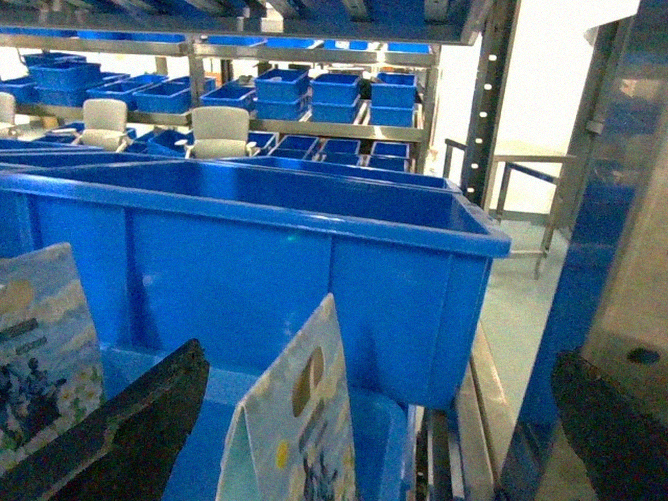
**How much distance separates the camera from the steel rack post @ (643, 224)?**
It's about 16.0cm away.

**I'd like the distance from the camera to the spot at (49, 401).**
Around 29.7cm.

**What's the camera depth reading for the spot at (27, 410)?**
I'd say 28.3cm.

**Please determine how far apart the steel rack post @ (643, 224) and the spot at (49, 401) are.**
Somewhere around 37.1cm.

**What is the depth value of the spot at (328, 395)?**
The depth is 22.8cm.

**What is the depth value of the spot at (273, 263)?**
36.7cm from the camera.

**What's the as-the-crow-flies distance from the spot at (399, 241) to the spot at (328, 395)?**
It comes to 14.8cm.

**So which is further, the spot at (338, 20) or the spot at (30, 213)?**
Farther: the spot at (338, 20)

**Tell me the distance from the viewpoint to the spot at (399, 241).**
33.4cm.

